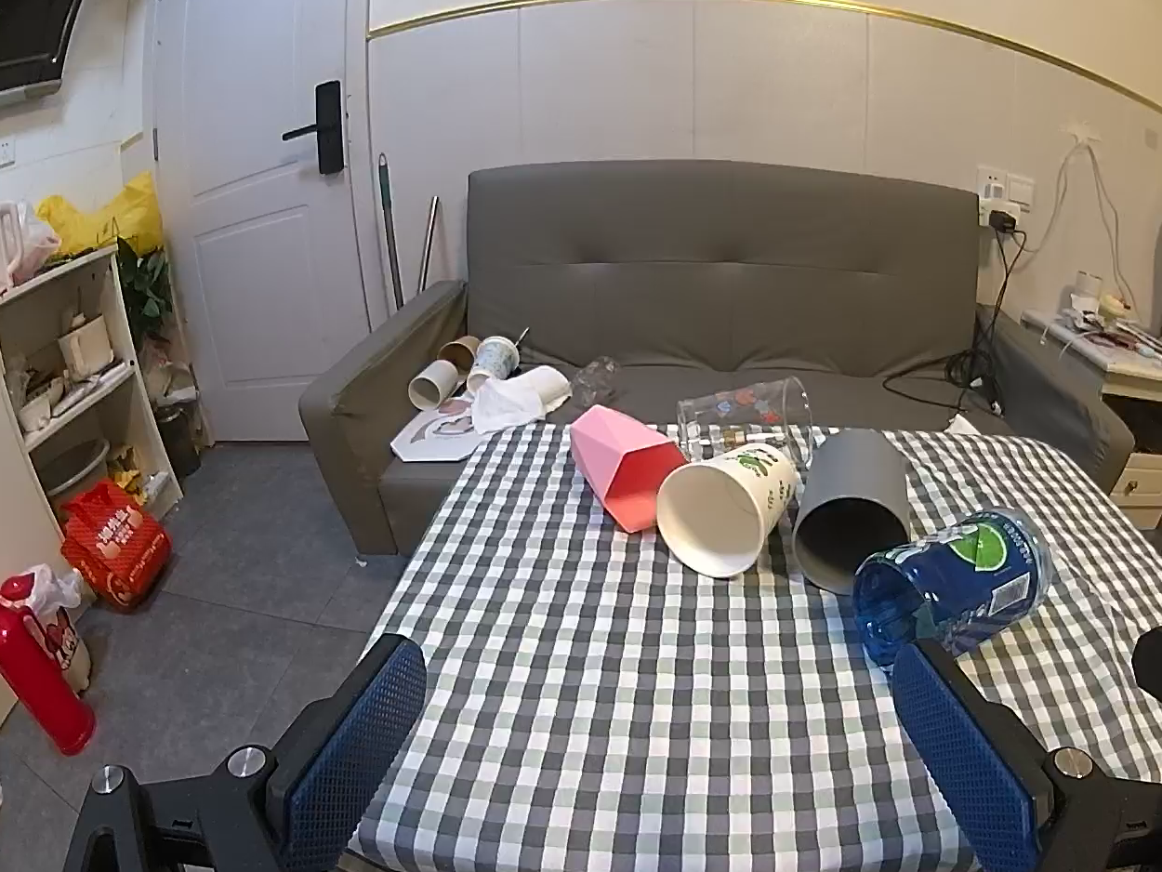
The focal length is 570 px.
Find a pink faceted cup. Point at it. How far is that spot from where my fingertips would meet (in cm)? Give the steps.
Where the fingertips would meet: pixel (657, 628), depth ≈ 13.1 cm
Pink faceted cup: pixel (626, 468), depth ≈ 36.2 cm
Ahead = object depth − fingertip depth = 36.2 − 13.1 = 23.1 cm
Right of the fingertips ≈ -2.0 cm
Down from the fingertips ≈ -4.2 cm
Total distance = √(ahead² + right² + down²) = √(23.1² + (-2.0)² + (-4.2)²) = 23.6 cm
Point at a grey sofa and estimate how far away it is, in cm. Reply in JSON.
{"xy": [726, 288], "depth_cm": 116.2}
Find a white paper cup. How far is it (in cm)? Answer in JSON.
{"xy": [726, 505], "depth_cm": 33.4}
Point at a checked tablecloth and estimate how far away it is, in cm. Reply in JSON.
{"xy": [640, 679], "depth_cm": 28.0}
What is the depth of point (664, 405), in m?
1.052
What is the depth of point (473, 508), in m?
0.407
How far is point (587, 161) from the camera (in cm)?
110.5
